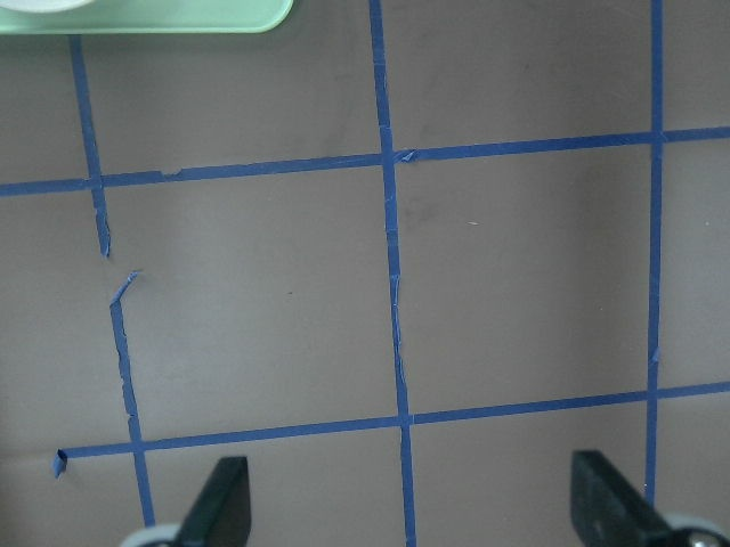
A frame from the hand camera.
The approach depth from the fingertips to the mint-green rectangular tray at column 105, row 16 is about 27.6 cm.
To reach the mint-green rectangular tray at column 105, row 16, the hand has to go left.
